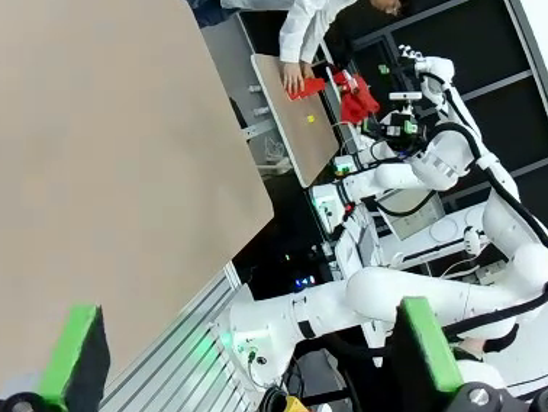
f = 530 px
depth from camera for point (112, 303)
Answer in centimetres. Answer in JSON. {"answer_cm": 62.2}
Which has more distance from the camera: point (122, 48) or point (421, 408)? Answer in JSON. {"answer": "point (122, 48)"}
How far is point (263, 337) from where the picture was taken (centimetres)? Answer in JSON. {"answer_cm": 113.3}
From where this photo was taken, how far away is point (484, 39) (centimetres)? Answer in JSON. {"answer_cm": 360.6}
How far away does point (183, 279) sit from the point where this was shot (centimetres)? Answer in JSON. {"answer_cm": 80.0}
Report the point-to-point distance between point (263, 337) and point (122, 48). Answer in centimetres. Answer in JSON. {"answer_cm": 66.8}
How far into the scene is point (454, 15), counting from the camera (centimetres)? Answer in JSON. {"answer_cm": 360.4}
